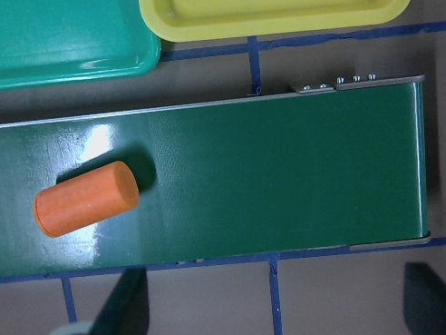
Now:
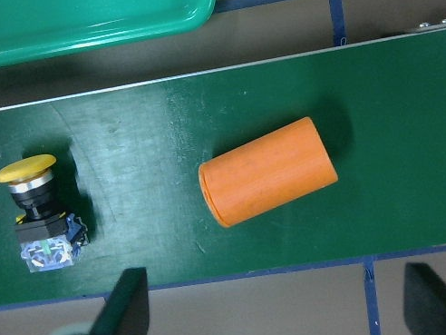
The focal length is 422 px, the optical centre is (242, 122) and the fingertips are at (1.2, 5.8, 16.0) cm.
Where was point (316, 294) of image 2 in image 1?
[231, 284]
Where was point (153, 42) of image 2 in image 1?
[110, 82]
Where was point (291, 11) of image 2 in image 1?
[220, 64]
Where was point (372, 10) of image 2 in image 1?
[281, 68]
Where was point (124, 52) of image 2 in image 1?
[87, 88]
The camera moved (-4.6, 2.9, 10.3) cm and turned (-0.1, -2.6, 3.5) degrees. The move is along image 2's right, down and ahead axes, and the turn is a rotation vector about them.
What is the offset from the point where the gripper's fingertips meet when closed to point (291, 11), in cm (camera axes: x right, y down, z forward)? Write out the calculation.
Match in image 1: (220, 64)
Lens distortion: small
With the camera's turn undone = (220, 64) rotated by (0.1, 2.6, -3.5) degrees = (236, 64)
Parallax in x = 236 - 291 = -55 px
Pixels from centre = 236 - 242 = -6 px
Depth = (focal length * move right - pixels from centre * move ahead) / parallax = (422 * (-4.6) - (-6) * 10.3) / (-55) = (-1941.2 - (-61.8)) / (-55) = -1879.4 / (-55) = 34.2 cm
Right of the camera = (x - centre x) * depth / focal length = (291 - 242) * 34.2 / 422 = 4.0 cm
Down from the camera = (y - centre y) * depth / focal length = (11 - 122) * 34.2 / 422 = -9.0 cm
From the fingertips = (right, down, depth) - fingertips = (4.0, -9.0, 34.2) - (1.2, 5.8, 16.0) = (2.8, -14.8, 18.2) cm
Between the fingers? no
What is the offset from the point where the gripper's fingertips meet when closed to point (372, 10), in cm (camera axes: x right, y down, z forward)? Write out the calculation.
Match in image 1: (281, 68)
Lens distortion: small
With the camera's turn undone = (281, 68) rotated by (0.1, 2.6, -3.5) degrees = (297, 64)
Parallax in x = 297 - 372 = -75 px
Pixels from centre = 297 - 242 = 55 px
Depth = (focal length * move right - pixels from centre * move ahead) / parallax = (422 * (-4.6) - 55 * 10.3) / (-75) = (-1941.2 - 566.5) / (-75) = -2507.7 / (-75) = 33.4 cm
Right of the camera = (x - centre x) * depth / focal length = (372 - 242) * 33.4 / 422 = 10.3 cm
Down from the camera = (y - centre y) * depth / focal length = (10 - 122) * 33.4 / 422 = -8.9 cm
From the fingertips = (right, down, depth) - fingertips = (10.3, -8.9, 33.4) - (1.2, 5.8, 16.0) = (9.1, -14.7, 17.4) cm
Between the fingers? no
